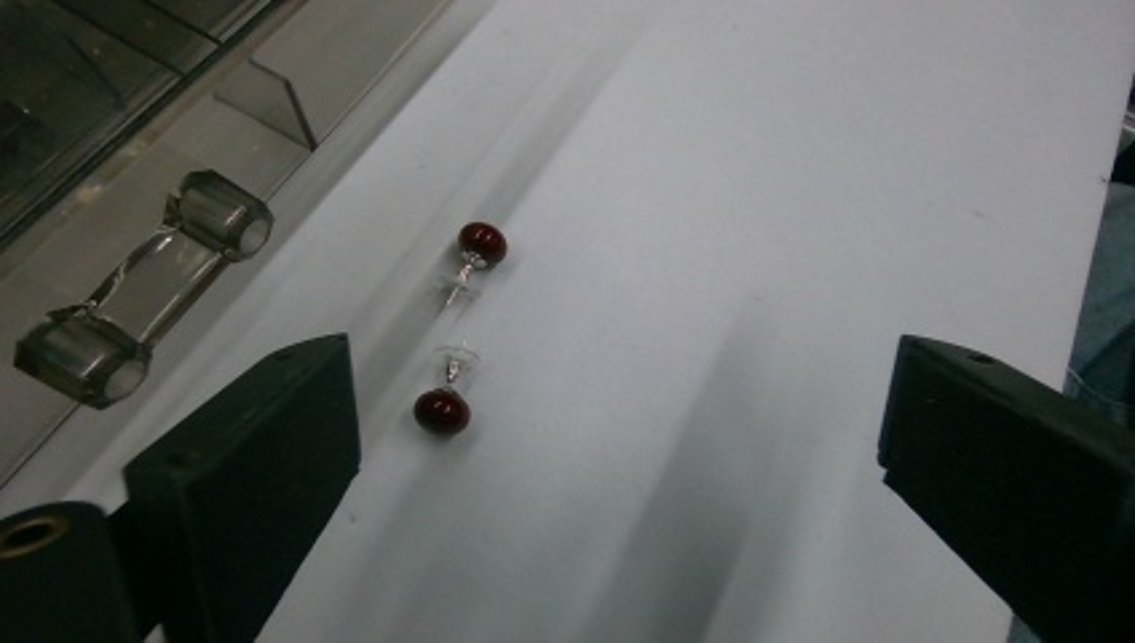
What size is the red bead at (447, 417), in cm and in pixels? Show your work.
True span ≈ 1.0 cm
Endpoints: (425, 395), (461, 431)
Apparent span = sqrt((461 - 425)^2 + (431 - 395)^2) = 51 px
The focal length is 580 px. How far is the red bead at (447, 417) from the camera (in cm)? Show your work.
Depth = focal length * true span / apparent span = 580 * 1.0 / 51 = 11.4 cm
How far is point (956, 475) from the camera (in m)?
0.075
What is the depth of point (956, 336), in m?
0.146
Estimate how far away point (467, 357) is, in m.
0.131
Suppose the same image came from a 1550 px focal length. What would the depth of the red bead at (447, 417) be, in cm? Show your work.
Depth = focal length * true span / apparent span = 1550 * 1.0 / 51 = 30.4 cm
